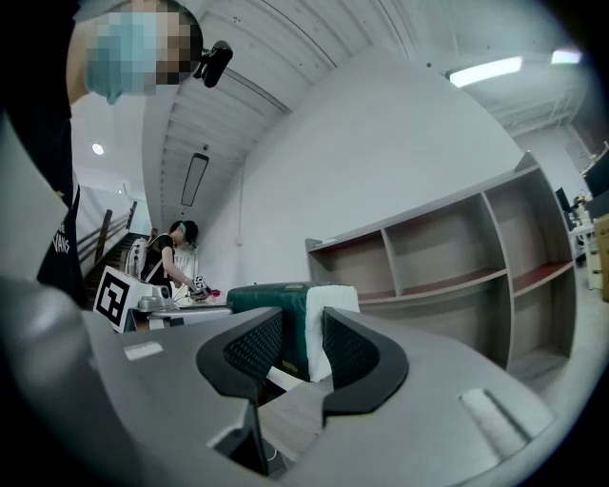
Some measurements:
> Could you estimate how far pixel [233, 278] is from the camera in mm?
Depth: 1461 millimeters.
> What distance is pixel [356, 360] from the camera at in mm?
Maybe 68 millimeters.
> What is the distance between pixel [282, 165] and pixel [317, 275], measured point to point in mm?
My estimate is 945 millimeters.
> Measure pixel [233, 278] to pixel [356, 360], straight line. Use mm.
Roughly 1655 millimeters in a straight line.
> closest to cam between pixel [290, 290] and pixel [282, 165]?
Going with pixel [290, 290].
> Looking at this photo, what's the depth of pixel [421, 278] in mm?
406 millimeters from the camera.
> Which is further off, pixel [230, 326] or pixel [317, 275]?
Pixel [317, 275] is the farther one.
